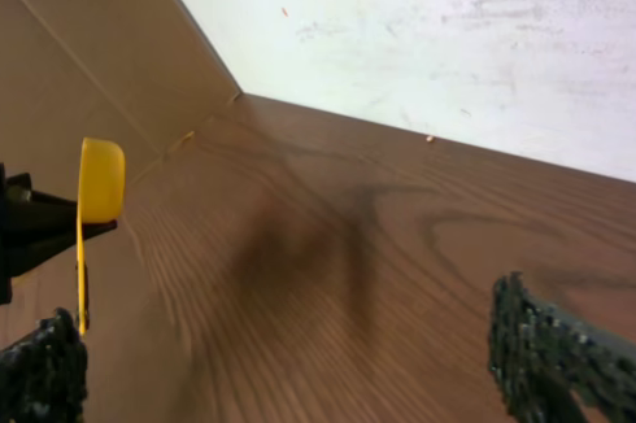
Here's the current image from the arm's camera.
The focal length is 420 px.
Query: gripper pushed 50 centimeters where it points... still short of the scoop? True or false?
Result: false
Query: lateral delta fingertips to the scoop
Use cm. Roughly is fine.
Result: left 12 centimeters
